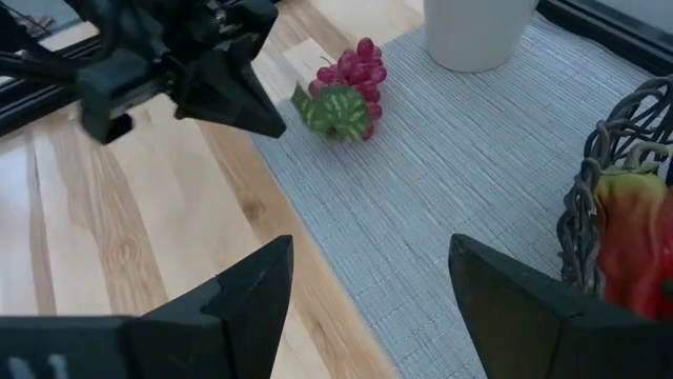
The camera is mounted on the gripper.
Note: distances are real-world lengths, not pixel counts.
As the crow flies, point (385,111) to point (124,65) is 9.2 inches.
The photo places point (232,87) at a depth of 9.9 inches.
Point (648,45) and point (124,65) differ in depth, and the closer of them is point (124,65).
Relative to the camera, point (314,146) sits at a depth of 13.6 inches.
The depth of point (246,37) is 10.5 inches.
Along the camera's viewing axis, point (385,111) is 13.9 inches out.
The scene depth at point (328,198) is 12.3 inches.
